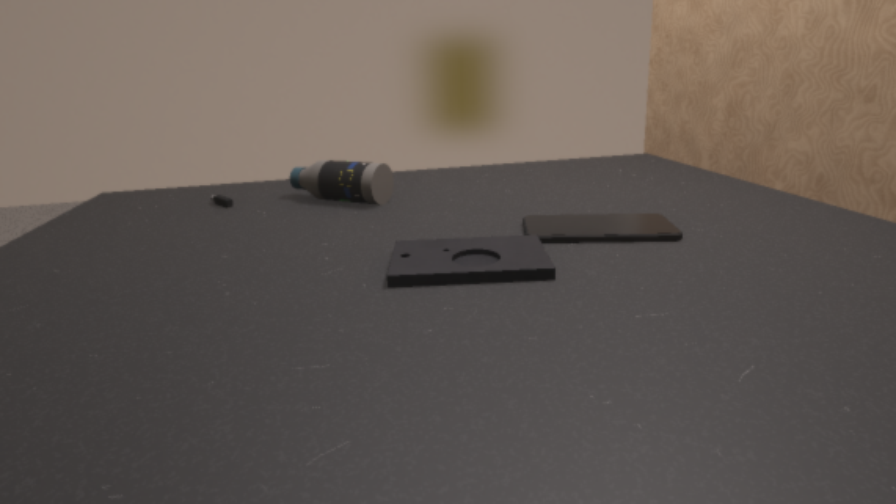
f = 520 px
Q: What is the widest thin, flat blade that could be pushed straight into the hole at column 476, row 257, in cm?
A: 4 cm
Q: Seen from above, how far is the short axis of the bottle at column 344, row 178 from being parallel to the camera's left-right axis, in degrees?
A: 64°
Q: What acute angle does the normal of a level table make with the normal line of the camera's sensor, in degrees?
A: 70°
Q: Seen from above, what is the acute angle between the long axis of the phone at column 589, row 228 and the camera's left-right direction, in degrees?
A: 4°
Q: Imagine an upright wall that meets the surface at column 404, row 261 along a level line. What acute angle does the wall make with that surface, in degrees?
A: 89°
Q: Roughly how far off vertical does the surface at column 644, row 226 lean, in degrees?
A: 89°
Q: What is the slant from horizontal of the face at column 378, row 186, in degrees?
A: 90°
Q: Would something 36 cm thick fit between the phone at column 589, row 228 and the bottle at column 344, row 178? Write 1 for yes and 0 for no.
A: 0
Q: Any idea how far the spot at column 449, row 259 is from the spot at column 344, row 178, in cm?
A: 26 cm
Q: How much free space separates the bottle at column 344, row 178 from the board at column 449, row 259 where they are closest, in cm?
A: 16 cm
